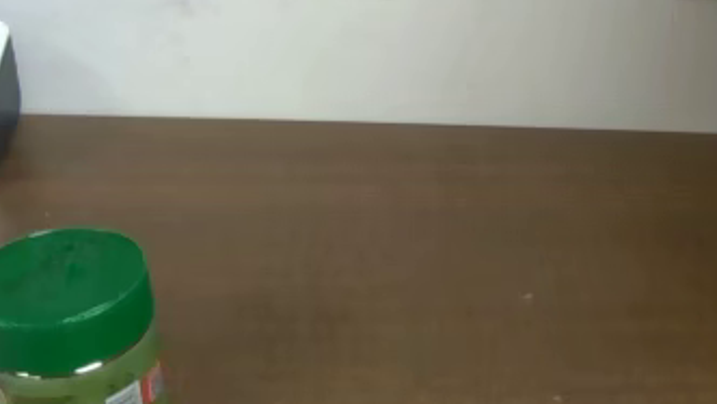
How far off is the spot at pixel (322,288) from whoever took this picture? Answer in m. The depth is 0.41 meters.
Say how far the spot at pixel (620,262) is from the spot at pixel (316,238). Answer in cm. The distance is about 20 centimeters.
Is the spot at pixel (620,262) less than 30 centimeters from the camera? no
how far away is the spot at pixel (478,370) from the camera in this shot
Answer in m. 0.36 meters, roughly.
